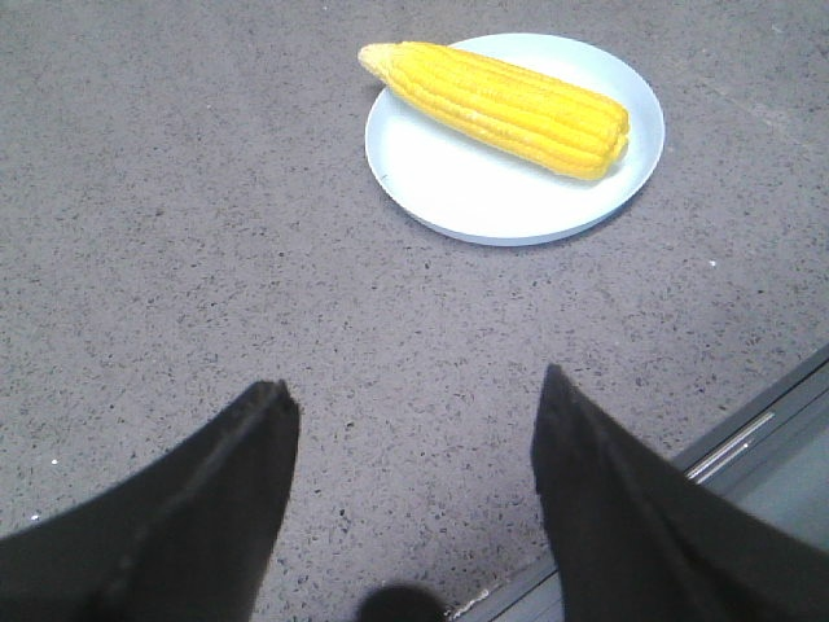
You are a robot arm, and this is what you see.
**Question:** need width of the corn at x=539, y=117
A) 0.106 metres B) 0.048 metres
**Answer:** B) 0.048 metres

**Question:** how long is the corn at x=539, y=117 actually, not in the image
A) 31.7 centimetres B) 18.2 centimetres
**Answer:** B) 18.2 centimetres

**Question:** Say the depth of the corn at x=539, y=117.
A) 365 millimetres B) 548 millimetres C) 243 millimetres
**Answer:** A) 365 millimetres

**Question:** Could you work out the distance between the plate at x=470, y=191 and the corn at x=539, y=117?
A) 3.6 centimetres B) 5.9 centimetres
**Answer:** B) 5.9 centimetres

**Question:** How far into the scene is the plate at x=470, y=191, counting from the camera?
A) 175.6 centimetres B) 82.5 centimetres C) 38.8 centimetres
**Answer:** C) 38.8 centimetres

